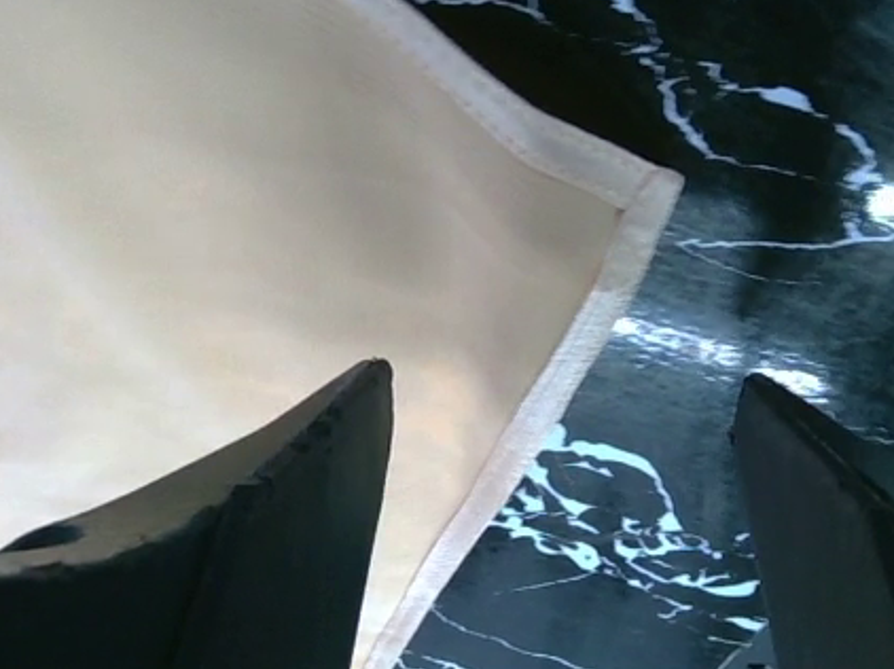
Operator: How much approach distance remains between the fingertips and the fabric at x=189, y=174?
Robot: The fabric at x=189, y=174: 0.032 meters.
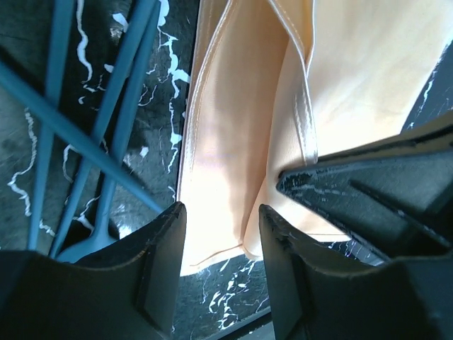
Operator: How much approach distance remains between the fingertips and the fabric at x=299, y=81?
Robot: The fabric at x=299, y=81: 0.043 meters.
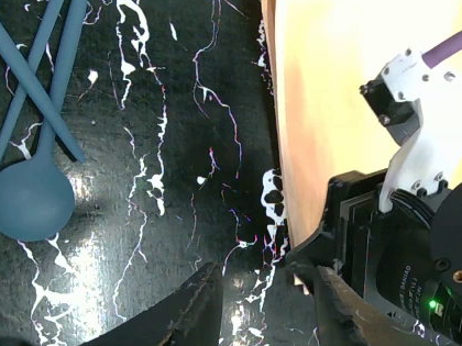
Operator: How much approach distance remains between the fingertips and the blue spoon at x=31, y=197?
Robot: The blue spoon at x=31, y=197: 0.071 meters.
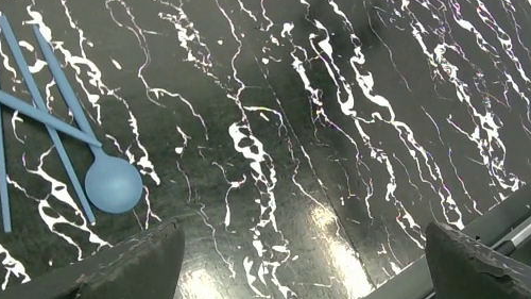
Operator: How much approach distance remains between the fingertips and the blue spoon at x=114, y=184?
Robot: The blue spoon at x=114, y=184: 0.124 meters.
